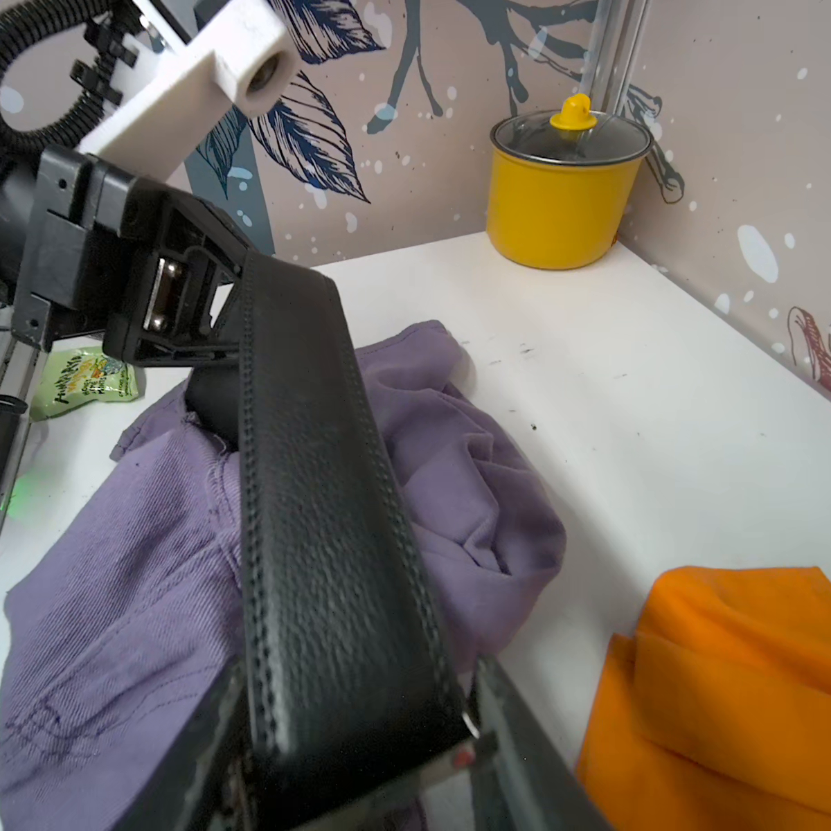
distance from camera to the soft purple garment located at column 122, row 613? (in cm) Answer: 17.5 cm
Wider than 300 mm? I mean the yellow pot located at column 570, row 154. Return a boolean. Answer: False
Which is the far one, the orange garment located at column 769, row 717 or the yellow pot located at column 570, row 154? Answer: The yellow pot
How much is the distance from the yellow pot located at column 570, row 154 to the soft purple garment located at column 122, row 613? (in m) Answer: 0.547 m
